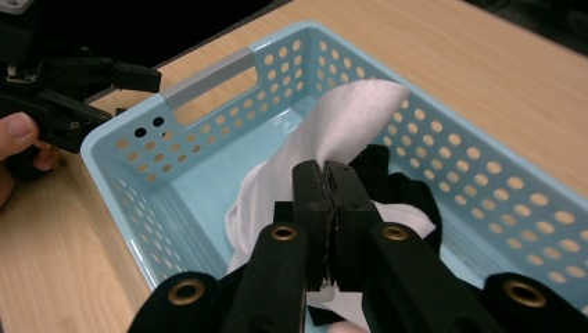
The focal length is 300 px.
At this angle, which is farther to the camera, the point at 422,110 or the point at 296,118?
the point at 296,118

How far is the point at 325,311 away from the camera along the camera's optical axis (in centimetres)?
20.3

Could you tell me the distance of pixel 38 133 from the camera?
0.688 feet

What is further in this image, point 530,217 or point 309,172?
point 530,217

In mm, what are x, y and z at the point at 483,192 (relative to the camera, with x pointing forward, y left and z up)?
(211, -134, -18)

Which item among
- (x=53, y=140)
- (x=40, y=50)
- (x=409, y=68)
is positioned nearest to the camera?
(x=53, y=140)

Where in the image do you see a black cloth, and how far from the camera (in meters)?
[408, 194], 0.229 meters

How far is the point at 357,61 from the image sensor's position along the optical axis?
24.3cm

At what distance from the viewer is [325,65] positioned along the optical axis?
0.277 meters

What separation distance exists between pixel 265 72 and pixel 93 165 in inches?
5.93

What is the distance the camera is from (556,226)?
0.182 m

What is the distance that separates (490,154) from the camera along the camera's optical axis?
192 mm

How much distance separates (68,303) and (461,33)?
19.27 inches

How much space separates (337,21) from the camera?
1.300 feet

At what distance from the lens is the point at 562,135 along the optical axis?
28.9 cm

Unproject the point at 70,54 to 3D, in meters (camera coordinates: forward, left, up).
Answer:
(0.260, 0.194, 0.098)

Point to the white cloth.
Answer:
(347,117)

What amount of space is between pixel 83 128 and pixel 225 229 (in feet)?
0.418

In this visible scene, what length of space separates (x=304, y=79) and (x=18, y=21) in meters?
0.216
